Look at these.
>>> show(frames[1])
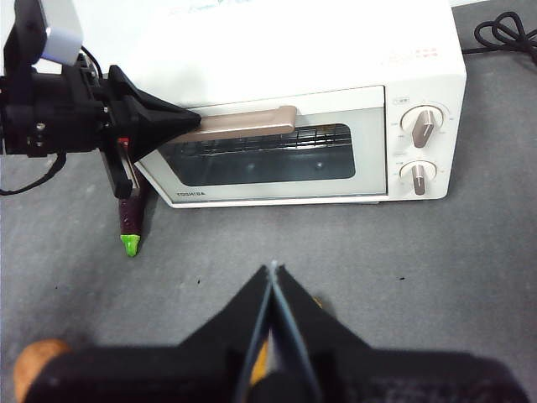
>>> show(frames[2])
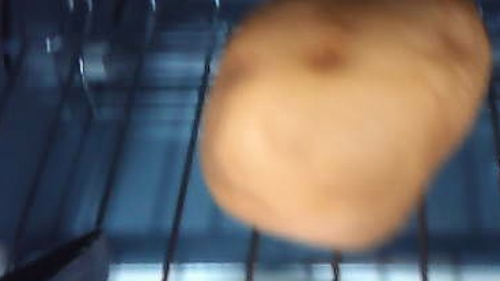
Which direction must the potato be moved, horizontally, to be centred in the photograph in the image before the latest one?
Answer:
Right
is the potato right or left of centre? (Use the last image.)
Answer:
Right
